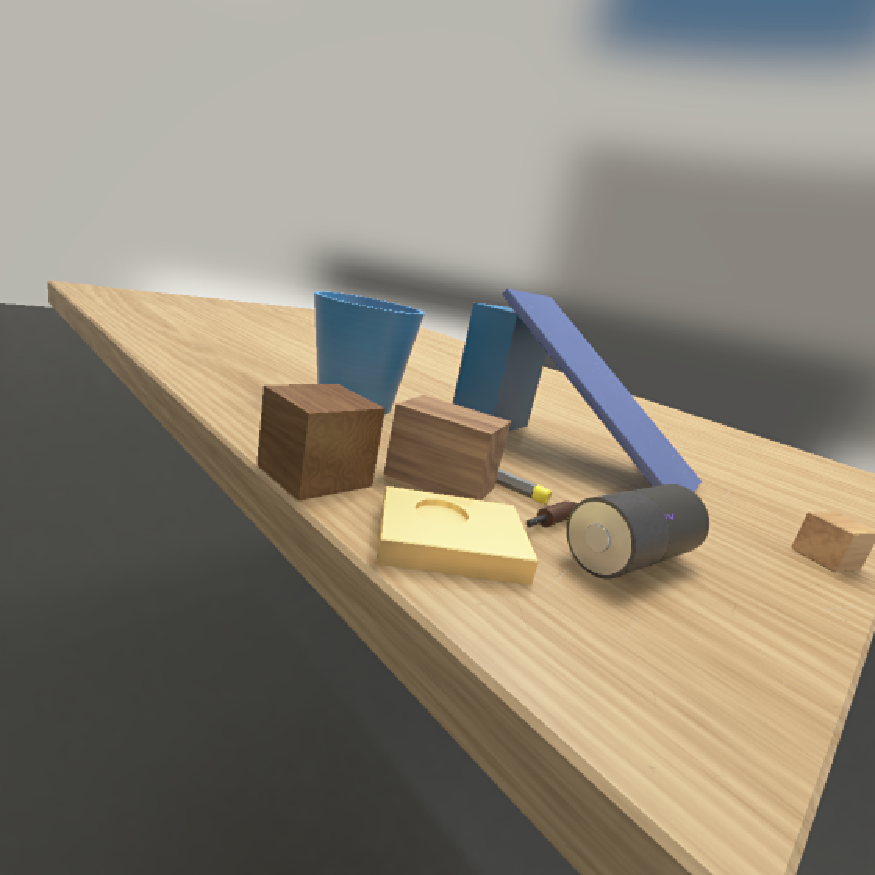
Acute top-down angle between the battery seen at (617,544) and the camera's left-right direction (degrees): 36°
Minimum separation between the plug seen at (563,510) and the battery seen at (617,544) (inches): 0.7in
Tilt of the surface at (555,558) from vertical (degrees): 90°
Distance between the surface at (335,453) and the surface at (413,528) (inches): 2.2in
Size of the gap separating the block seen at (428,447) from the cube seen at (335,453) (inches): 0.6in
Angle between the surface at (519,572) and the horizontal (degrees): 90°
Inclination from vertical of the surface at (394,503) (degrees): 90°
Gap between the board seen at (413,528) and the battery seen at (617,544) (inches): 0.8in
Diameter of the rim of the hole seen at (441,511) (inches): 0.9in
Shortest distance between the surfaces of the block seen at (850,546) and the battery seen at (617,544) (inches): 3.4in
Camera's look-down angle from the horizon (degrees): 18°
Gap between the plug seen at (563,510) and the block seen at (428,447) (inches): 1.1in
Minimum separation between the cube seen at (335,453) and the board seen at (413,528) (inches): 0.8in
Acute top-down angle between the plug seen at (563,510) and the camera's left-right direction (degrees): 44°
